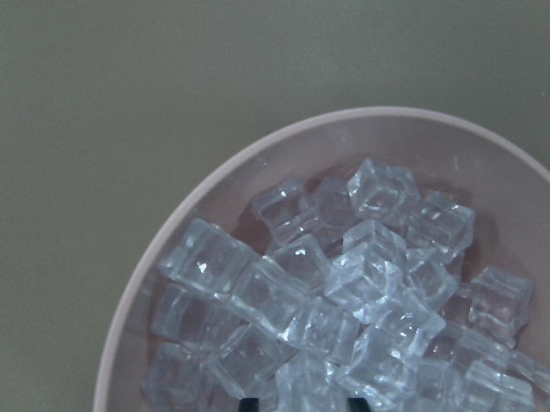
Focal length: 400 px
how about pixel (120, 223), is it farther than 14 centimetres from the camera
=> Yes.
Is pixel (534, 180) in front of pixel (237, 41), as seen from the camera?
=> Yes.
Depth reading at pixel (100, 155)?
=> About 20.9 centimetres.
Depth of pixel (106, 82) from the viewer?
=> About 21.4 centimetres.
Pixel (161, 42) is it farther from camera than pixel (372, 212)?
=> Yes.
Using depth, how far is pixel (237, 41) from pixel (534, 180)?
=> About 16.9 centimetres.
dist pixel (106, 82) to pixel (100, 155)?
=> About 4.0 centimetres.
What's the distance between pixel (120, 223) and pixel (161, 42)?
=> About 10.3 centimetres.
